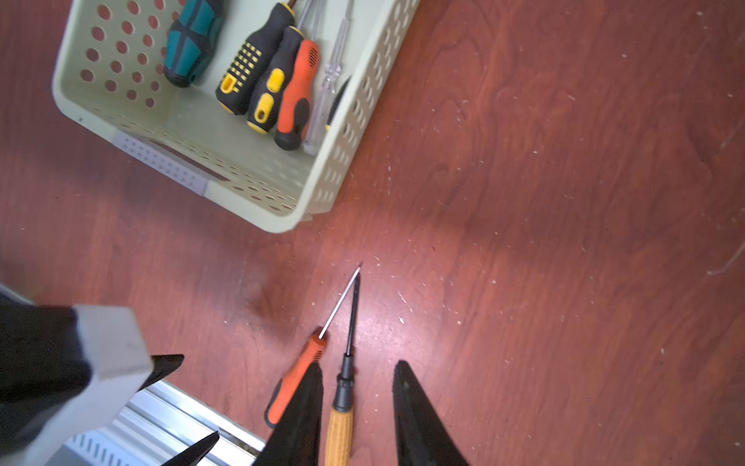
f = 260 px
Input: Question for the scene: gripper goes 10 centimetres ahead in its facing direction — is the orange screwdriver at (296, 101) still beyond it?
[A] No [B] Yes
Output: [B]
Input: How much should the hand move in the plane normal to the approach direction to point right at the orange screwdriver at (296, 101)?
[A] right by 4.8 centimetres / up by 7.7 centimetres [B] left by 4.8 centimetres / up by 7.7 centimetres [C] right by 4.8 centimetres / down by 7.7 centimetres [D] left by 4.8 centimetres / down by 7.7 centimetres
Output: [B]
